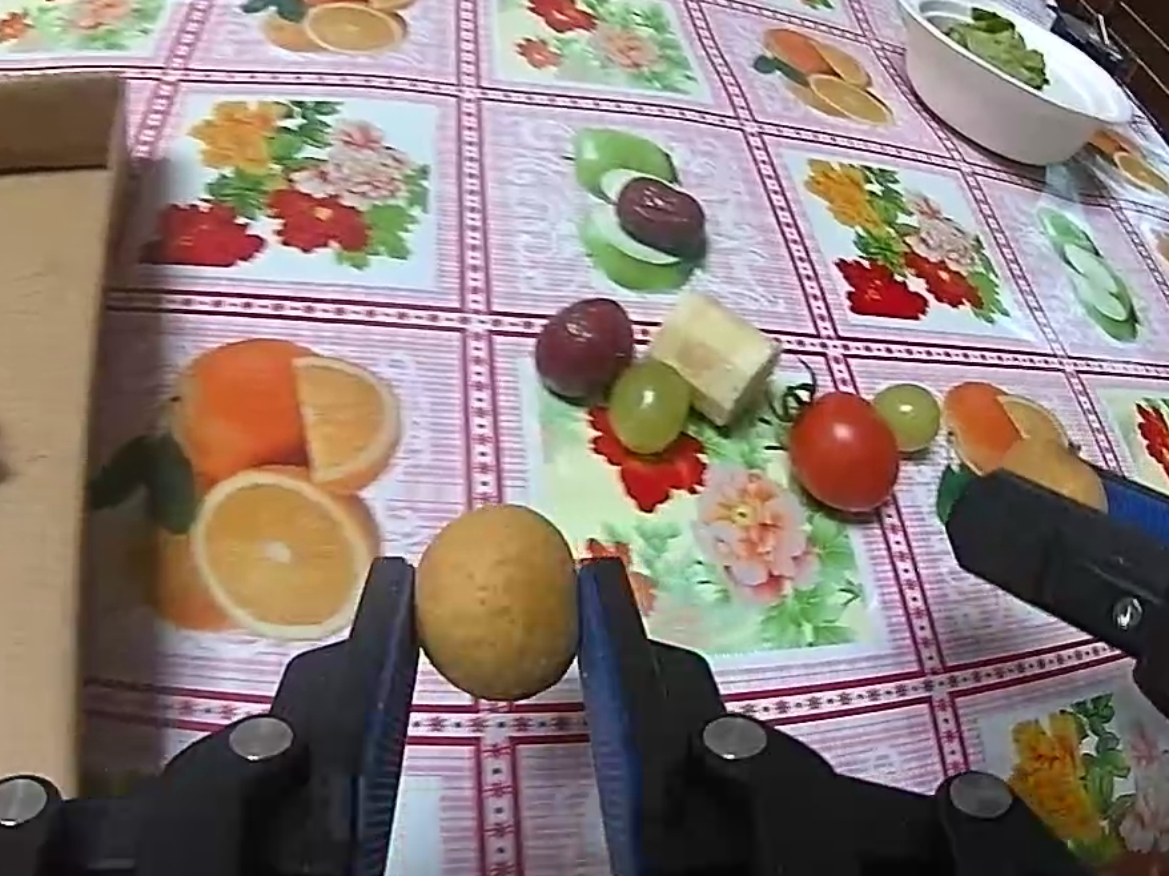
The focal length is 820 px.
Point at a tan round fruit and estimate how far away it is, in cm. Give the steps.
Location: (494, 577)
Edge pixels: (496, 505), (496, 699)
Apparent span = 699 - 505 = 194 px
True span ≈ 2.8 cm
Depth = focal length × true span / apparent span = 820 × 2.8 / 194 = 11.8 cm
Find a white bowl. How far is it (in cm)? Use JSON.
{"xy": [989, 108], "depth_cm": 34.1}
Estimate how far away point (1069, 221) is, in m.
0.35
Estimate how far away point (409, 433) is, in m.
0.22
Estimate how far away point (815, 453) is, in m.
0.21
